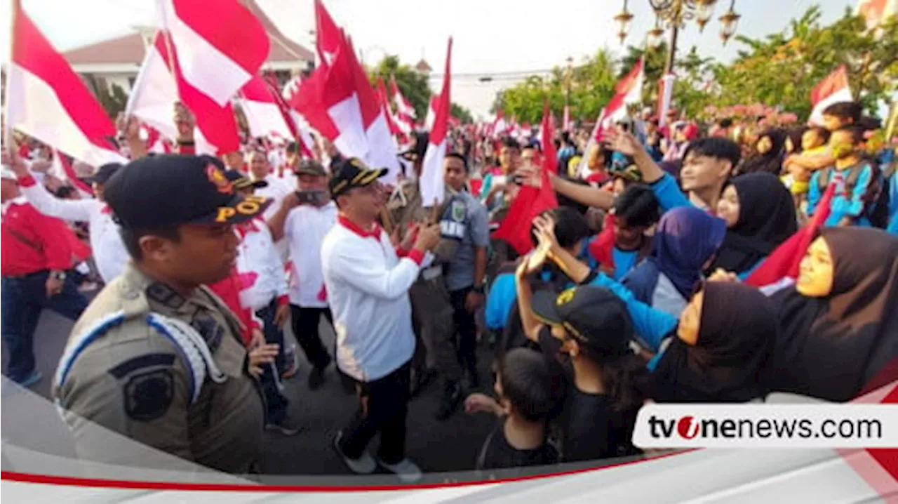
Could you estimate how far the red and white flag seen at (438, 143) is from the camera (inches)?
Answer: The camera is 124.5 inches from the red and white flag seen at (438, 143).
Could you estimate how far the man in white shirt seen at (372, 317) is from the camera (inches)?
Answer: The camera is 108.9 inches from the man in white shirt seen at (372, 317).
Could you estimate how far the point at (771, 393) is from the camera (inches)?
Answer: The camera is 77.8 inches from the point at (771, 393).
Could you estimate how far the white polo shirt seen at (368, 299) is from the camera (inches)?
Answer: The camera is 108.1 inches from the white polo shirt seen at (368, 299).
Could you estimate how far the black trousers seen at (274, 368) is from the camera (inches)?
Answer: The camera is 140.1 inches from the black trousers seen at (274, 368).
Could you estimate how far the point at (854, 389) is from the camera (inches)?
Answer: The camera is 74.7 inches from the point at (854, 389).
